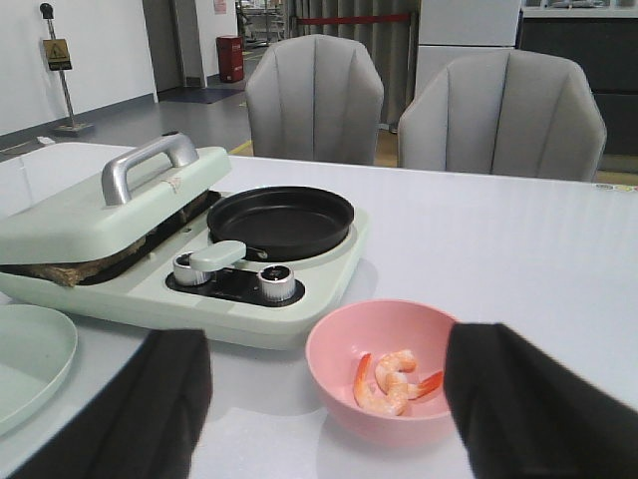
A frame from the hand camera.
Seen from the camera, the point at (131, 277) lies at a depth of four hundred sixty-four millimetres.
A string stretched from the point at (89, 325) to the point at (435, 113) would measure one thousand twenty-five millimetres.
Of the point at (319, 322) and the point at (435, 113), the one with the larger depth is the point at (435, 113).
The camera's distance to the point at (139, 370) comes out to eighty-five millimetres.
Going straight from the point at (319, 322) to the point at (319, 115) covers one thousand five hundred sixteen millimetres.
